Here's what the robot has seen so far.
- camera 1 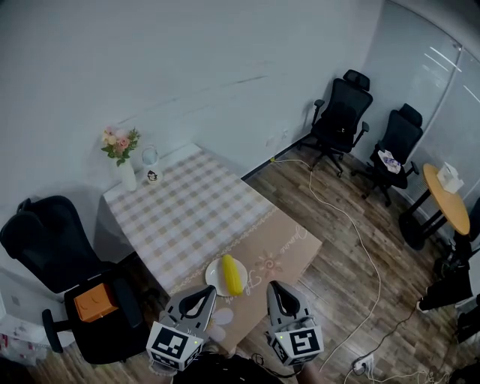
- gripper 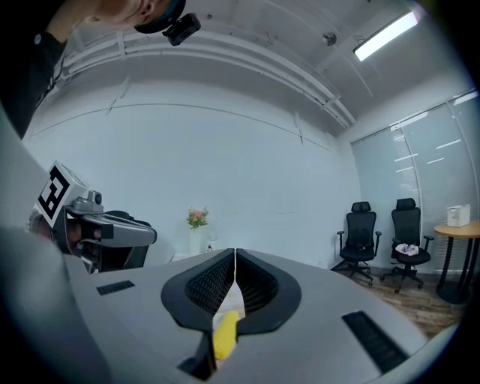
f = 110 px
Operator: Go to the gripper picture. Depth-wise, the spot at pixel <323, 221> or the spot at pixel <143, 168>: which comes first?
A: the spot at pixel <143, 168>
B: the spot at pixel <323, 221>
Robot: A
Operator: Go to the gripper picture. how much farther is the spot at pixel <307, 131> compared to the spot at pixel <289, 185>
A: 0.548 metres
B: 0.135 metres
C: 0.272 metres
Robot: C
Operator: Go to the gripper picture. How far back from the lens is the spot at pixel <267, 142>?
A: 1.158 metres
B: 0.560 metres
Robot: A
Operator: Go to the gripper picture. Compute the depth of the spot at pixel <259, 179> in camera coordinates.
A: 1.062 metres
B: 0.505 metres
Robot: A
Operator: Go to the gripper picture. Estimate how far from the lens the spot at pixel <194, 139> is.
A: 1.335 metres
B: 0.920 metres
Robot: B
